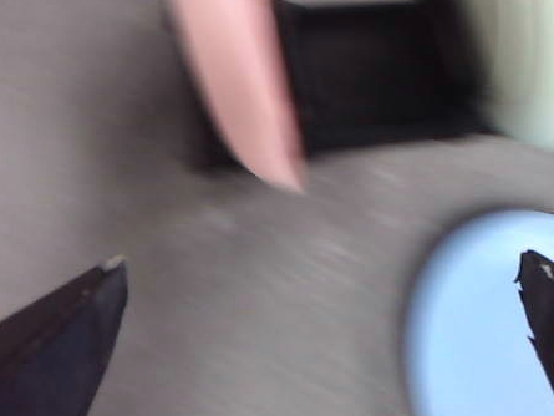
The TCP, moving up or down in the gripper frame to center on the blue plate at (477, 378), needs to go 20 cm down.
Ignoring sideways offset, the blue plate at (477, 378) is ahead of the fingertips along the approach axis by 18 cm.
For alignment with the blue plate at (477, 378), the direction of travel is right.
